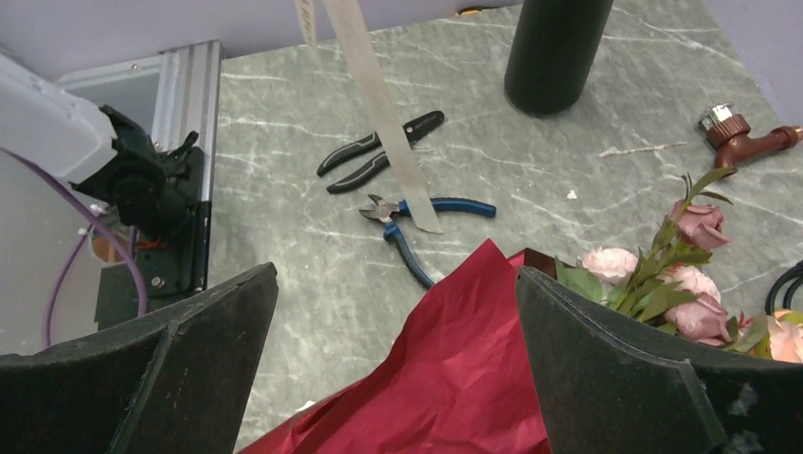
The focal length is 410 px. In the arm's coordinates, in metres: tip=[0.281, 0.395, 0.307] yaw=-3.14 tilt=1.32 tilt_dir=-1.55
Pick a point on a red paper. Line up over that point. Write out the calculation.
Red paper: pixel (455, 379)
Where the gripper would land: (424, 356)
Offset right in the picture ~ 0.024 m
Offset up in the picture ~ -0.016 m
Picture right, in the arm's axes = (cos(yaw), sin(yaw)) = (cos(-3.14), sin(-3.14)) = (-1.000, -0.002)
Picture up, in the arm's axes = (-sin(yaw), cos(yaw)) = (0.002, -1.000)
Move = offset right * picture right + offset up * picture up = 0.024 * (-1.000, -0.002) + (-0.016) * (0.002, -1.000) = (-0.024, 0.016) m
New position = tip + move = (0.281, 0.395) + (-0.024, 0.016) = (0.257, 0.411) m
Distance to move = sqrt((-0.024)**2 + 0.016**2) = 0.029 m
Lined up before the move (within 0.02 m)? 0.029 >= 0.02, so no
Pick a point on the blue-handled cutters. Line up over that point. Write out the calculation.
Blue-handled cutters: pixel (461, 205)
Where the gripper would land: (424, 356)
Offset right in the picture ~ 0.040 m
Offset up in the picture ~ 0.177 m
Picture right, in the arm's axes = (cos(yaw), sin(yaw)) = (cos(-3.14), sin(-3.14)) = (-1.000, -0.002)
Picture up, in the arm's axes = (-sin(yaw), cos(yaw)) = (0.002, -1.000)
Move = offset right * picture right + offset up * picture up = 0.040 * (-1.000, -0.002) + 0.177 * (0.002, -1.000) = (-0.040, -0.177) m
New position = tip + move = (0.281, 0.395) + (-0.040, -0.177) = (0.241, 0.218) m
Distance to move = sqrt((-0.040)**2 + (-0.177)**2) = 0.181 m
Lined up before the move (within 0.02 m)? 0.181 >= 0.02, so no
